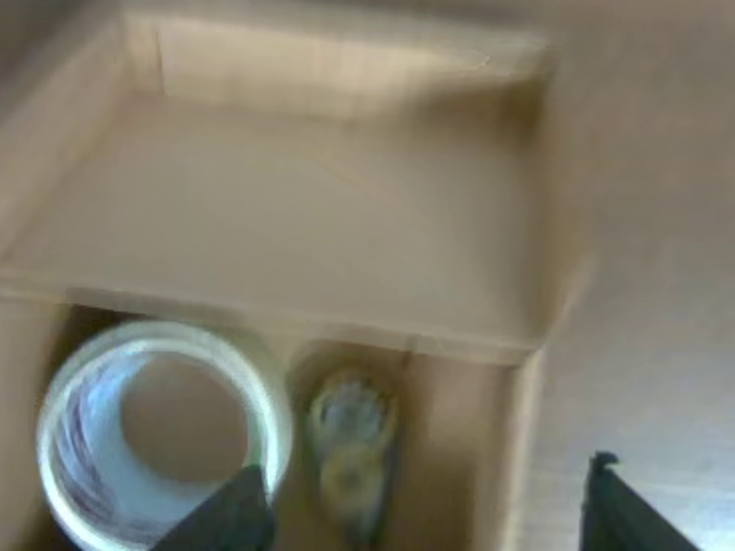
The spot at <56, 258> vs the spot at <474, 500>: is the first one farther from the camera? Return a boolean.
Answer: false
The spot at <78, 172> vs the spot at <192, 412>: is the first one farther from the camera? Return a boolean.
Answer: false
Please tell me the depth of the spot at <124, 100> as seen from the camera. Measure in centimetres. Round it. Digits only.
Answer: 31
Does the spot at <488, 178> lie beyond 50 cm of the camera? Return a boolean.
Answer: false
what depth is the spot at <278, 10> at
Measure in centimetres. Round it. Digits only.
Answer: 33
